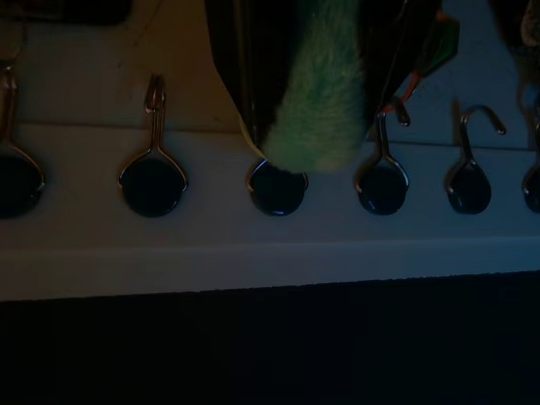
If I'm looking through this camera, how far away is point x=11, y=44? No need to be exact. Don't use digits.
Five inches.

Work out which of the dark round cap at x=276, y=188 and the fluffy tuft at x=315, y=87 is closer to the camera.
The fluffy tuft.

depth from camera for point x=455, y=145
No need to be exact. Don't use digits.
Seven inches.

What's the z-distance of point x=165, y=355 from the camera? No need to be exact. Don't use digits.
Five inches.

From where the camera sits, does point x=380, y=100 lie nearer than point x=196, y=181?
Yes.

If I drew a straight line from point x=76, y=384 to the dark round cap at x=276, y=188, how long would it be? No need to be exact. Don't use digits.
Four inches.

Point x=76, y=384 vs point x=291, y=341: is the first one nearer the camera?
Yes.

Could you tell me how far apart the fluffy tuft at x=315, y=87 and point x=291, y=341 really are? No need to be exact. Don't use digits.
Four inches.

